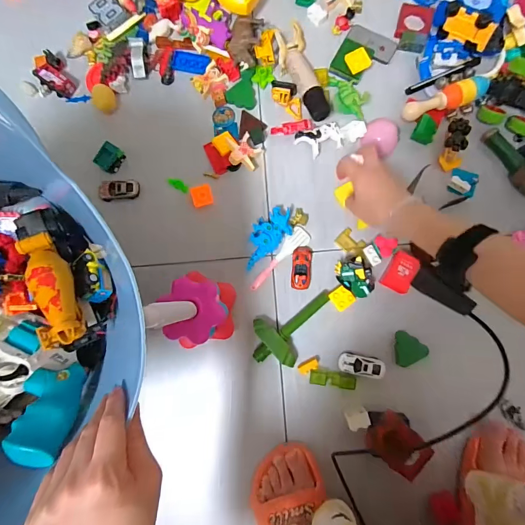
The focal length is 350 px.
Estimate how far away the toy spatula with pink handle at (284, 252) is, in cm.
56.4
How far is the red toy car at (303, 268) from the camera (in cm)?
55.8
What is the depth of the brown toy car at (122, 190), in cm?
58.8
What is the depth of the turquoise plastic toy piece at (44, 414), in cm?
36.0
